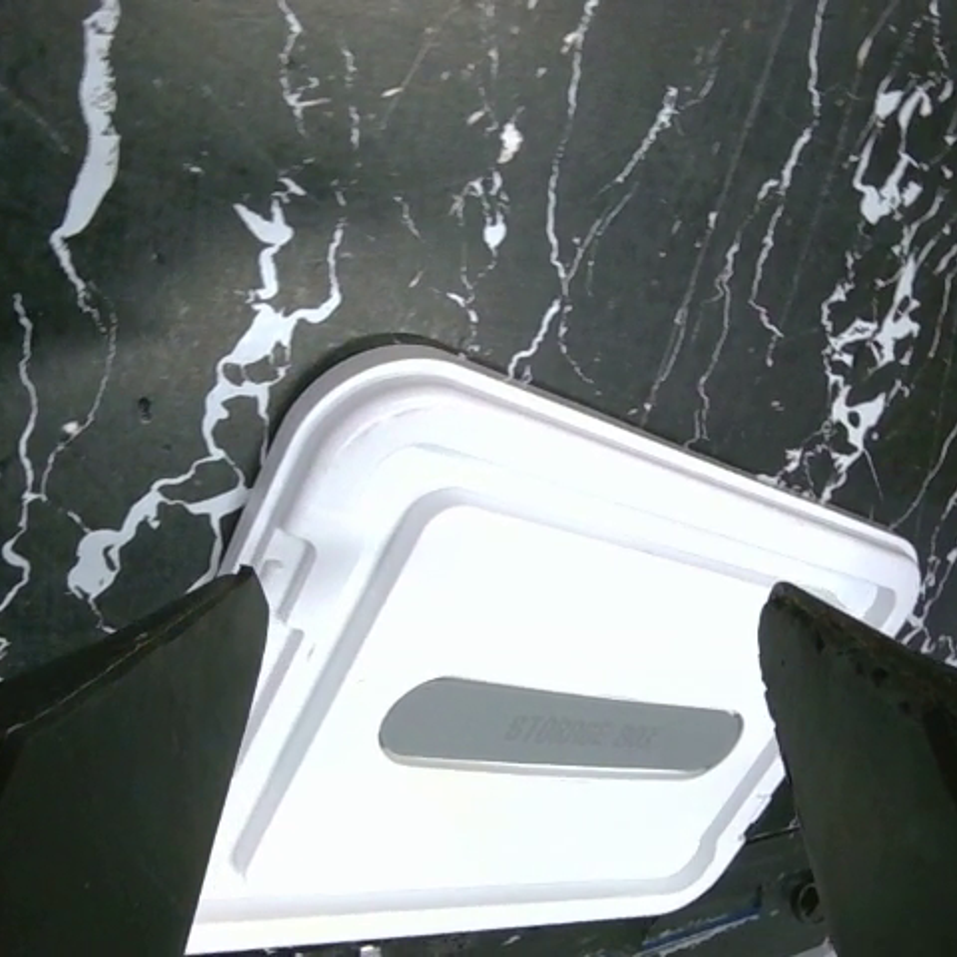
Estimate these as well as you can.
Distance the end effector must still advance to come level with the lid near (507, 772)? 3.6 centimeters
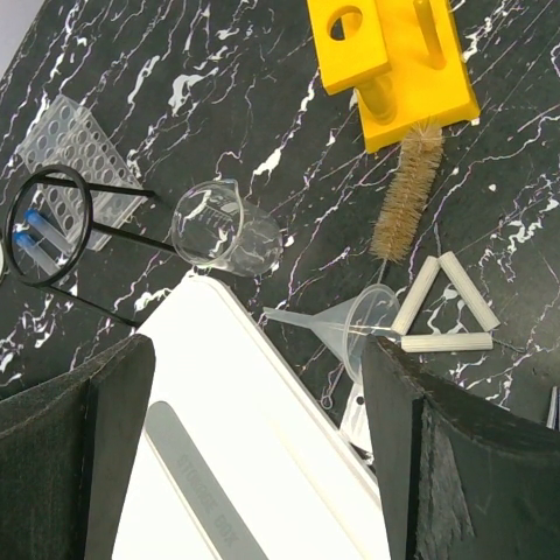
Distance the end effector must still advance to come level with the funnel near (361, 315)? 12.5 centimeters
